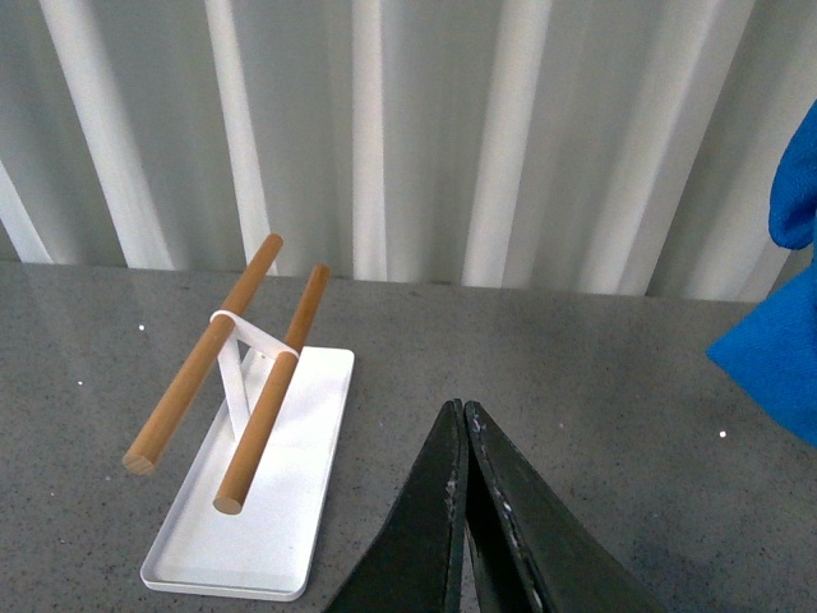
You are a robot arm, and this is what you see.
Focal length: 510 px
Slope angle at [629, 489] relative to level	0°
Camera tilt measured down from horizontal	33°
